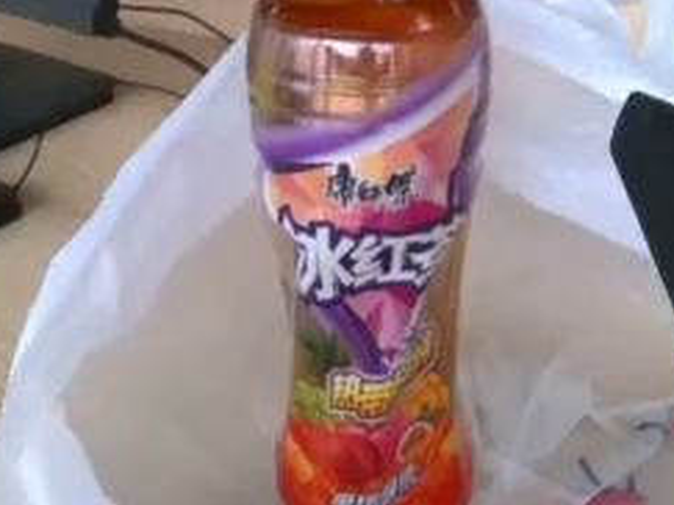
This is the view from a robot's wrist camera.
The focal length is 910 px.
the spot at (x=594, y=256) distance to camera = 35.8 cm.
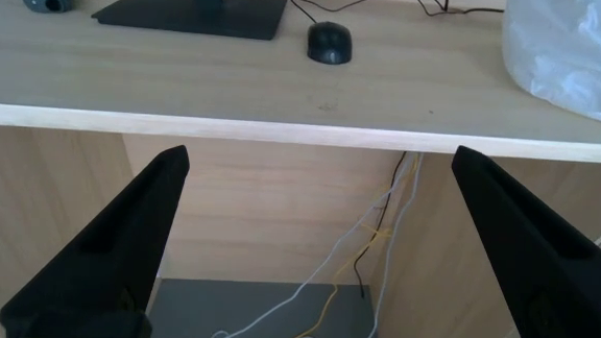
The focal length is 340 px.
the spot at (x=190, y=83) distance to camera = 30.3 cm.
